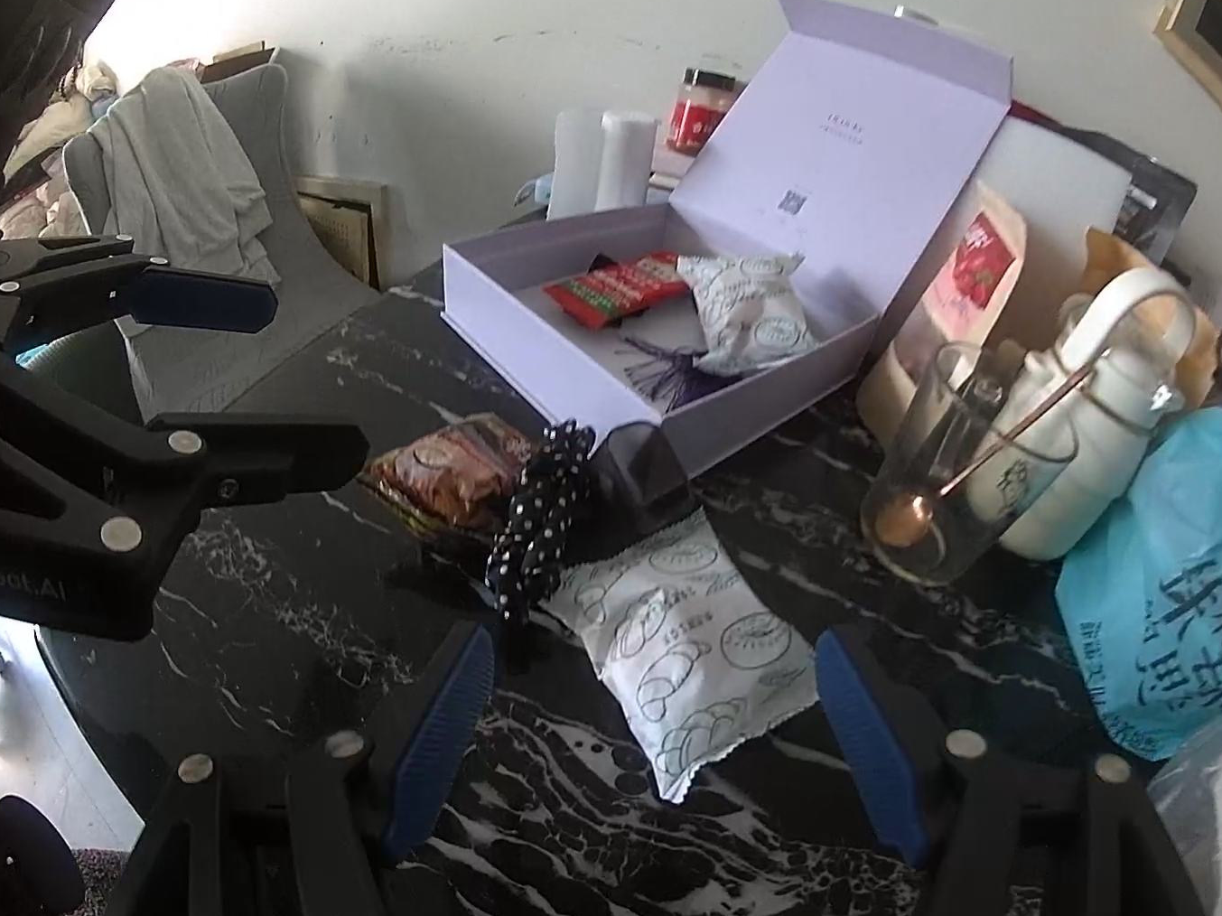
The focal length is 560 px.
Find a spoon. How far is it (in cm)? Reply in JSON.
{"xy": [908, 521], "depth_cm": 26.8}
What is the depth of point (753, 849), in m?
0.18
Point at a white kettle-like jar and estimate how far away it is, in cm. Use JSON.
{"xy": [1099, 418], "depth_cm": 22.8}
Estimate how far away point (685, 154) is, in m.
0.57
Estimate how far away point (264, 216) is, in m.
0.70
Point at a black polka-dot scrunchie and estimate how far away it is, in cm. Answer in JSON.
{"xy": [539, 518], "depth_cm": 21.8}
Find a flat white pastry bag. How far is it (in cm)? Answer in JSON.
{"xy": [688, 653], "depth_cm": 19.1}
